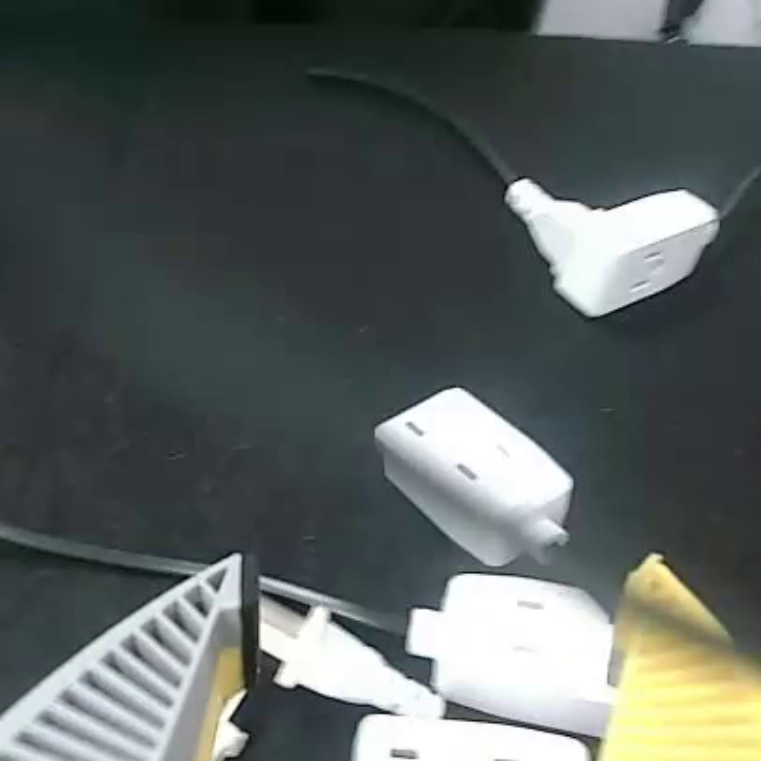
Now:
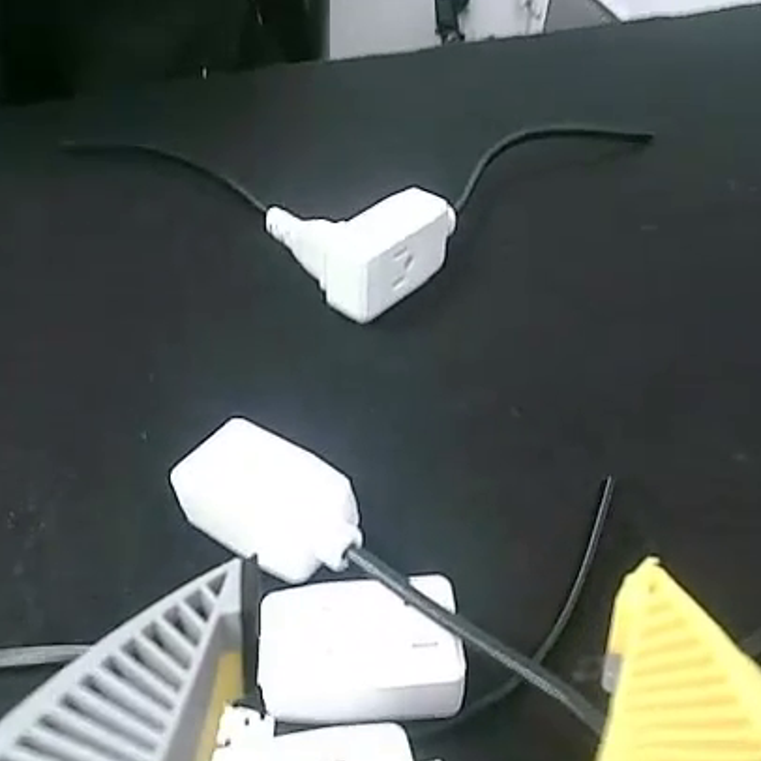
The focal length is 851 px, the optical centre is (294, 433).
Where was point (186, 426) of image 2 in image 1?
[390, 382]
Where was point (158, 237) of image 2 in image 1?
[390, 185]
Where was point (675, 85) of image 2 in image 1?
out of view
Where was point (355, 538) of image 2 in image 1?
[559, 537]
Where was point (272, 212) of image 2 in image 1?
[519, 185]
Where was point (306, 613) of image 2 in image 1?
[498, 602]
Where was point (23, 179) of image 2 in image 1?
[264, 101]
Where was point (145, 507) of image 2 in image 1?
[338, 453]
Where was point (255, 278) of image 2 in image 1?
[484, 247]
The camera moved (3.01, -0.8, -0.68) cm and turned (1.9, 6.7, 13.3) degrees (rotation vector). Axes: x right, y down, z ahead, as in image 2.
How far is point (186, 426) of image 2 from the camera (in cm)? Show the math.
Match in image 1: (390, 382)
Lens distortion: small
Corrected for the turn = (390, 382) rotated by (-1.9, -6.7, -13.3) degrees = (280, 401)
Parallax in x = 280 − 186 = 94 px
Pixels from centre = 280 − 294 = -14 px
Depth = (focal length × move right − pixels from centre × move ahead) ÷ parallax = (851 × 3.01 − (-14) × (-0.68)) ÷ 94 = (2561.51 − 9.52) ÷ 94 = 2551.99 ÷ 94 = 27.1 cm
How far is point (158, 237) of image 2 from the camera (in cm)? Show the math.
Match in image 1: (390, 185)
Lens distortion: small
Corrected for the turn = (390, 185) rotated by (-1.9, -6.7, -13.3) degrees = (235, 212)
Parallax in x = 235 − 158 = 77 px
Pixels from centre = 235 − 294 = -59 px
Depth = (focal length × move right − pixels from centre × move ahead) ÷ parallax = (851 × 3.01 − (-59) × (-0.68)) ÷ 77 = (2561.51 − 40.12) ÷ 77 = 2521.39 ÷ 77 = 32.7 cm
